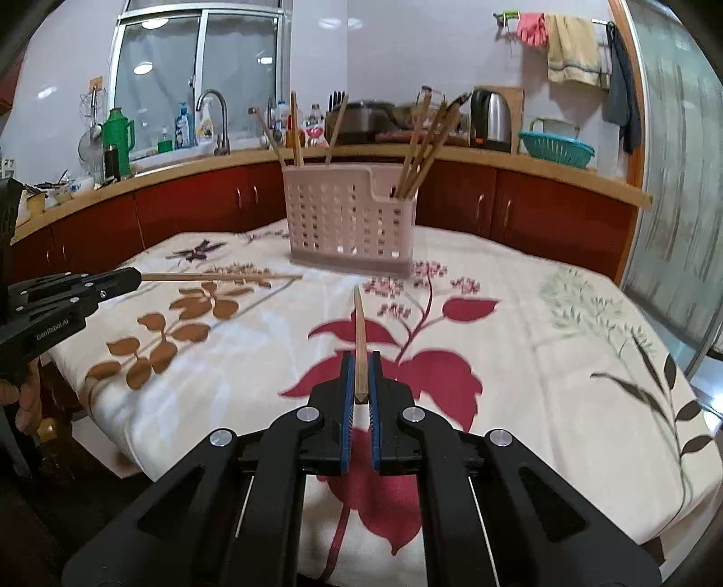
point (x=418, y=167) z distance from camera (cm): 28
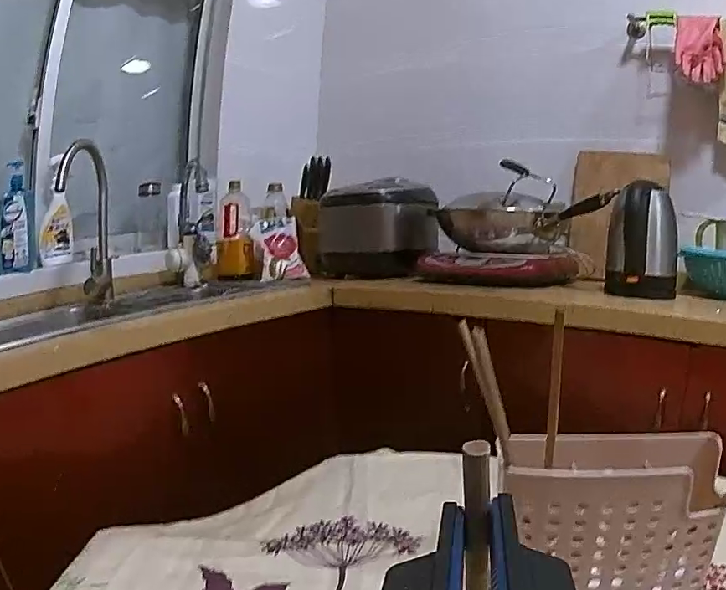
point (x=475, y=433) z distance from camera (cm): 93
